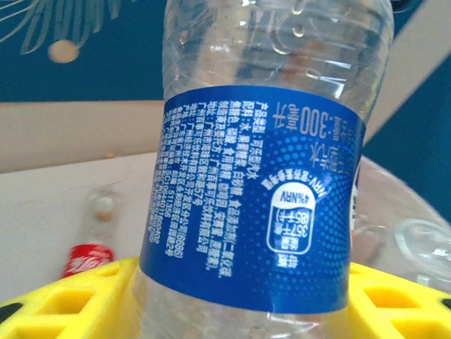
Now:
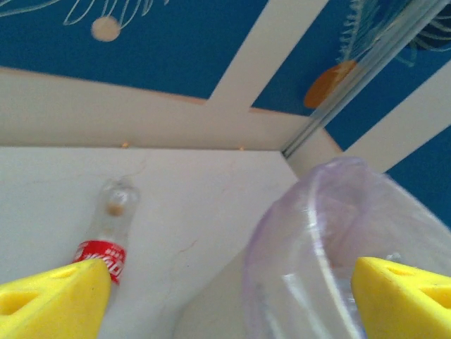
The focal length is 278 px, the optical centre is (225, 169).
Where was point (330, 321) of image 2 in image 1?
hidden
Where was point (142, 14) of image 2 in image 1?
[94, 31]
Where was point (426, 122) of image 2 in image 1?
[399, 86]
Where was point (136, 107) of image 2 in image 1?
[111, 119]
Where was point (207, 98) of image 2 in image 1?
hidden
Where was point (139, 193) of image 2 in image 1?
[125, 198]
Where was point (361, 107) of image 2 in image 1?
hidden
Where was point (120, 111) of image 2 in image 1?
[97, 125]
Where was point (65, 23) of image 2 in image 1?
[22, 53]
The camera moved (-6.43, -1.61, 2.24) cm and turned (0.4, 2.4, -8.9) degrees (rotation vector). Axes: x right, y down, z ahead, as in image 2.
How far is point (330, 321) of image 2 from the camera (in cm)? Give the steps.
Match in image 1: hidden, so can't triangulate
Depth ≈ 15.3 cm
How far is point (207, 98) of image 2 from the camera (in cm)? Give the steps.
Match in image 1: hidden, so can't triangulate
Depth ≈ 56.9 cm
